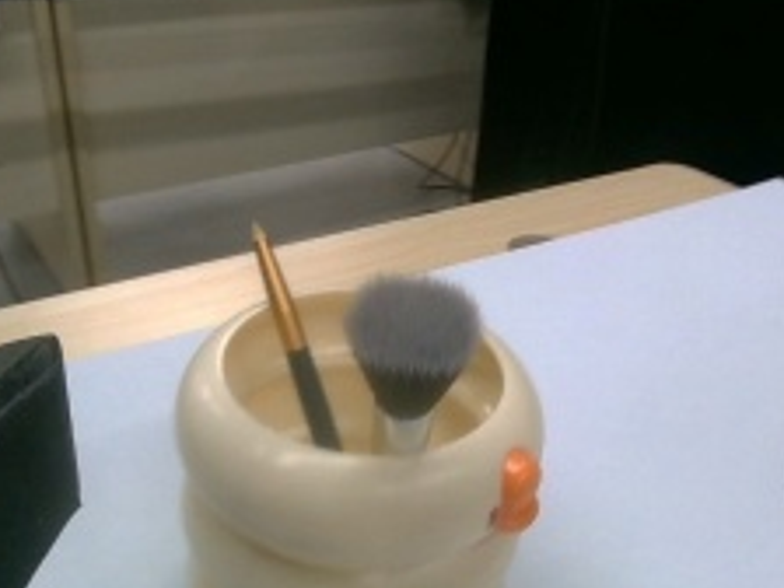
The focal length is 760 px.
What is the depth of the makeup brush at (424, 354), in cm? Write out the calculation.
Physical size: about 2.4 cm
Edges: (365, 376), (480, 334)
Apparent size = sqrt((480 - 365)^2 + (376 - 334)^2) = 122 px
Distance = focal length * physical size / apparent size = 760 * 2.4 / 122 = 15.0 cm
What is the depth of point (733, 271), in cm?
48.8
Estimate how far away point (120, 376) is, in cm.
35.5
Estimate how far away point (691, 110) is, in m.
1.32
